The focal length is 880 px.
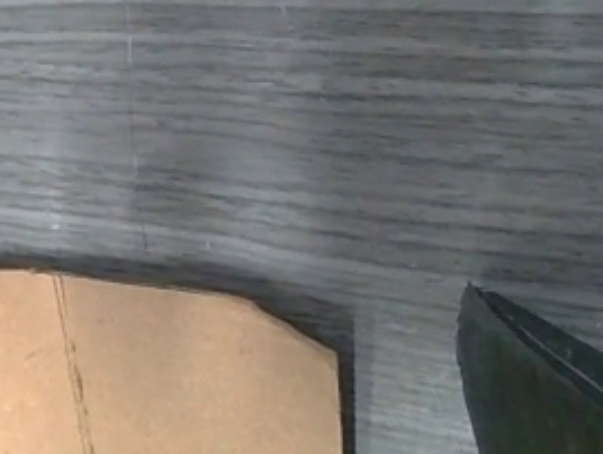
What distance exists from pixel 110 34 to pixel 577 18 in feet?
0.264

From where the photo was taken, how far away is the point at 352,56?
0.146 metres

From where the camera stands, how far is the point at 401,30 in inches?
5.62

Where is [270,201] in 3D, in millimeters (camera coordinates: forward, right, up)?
(159, -6, 5)

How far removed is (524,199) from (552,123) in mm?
13

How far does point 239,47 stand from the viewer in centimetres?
15.2

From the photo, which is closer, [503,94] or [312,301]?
[503,94]

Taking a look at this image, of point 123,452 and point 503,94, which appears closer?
point 503,94

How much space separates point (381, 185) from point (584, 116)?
0.112ft

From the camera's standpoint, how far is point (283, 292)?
164 millimetres

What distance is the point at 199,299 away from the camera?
0.169m

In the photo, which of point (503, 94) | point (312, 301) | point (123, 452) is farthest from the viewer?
point (123, 452)

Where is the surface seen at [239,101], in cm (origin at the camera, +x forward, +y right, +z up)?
(15.5, -1.1, 2.2)

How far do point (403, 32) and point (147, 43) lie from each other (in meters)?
0.047

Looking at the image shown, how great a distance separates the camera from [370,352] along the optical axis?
162 mm

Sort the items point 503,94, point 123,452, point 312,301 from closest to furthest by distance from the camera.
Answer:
1. point 503,94
2. point 312,301
3. point 123,452

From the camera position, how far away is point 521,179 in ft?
0.474

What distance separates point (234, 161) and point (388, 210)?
2.9 cm

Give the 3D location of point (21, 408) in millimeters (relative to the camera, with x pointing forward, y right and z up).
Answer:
(193, -63, -41)

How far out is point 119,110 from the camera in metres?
0.163

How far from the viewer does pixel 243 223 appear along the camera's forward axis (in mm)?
162

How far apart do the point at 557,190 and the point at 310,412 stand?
0.199 ft
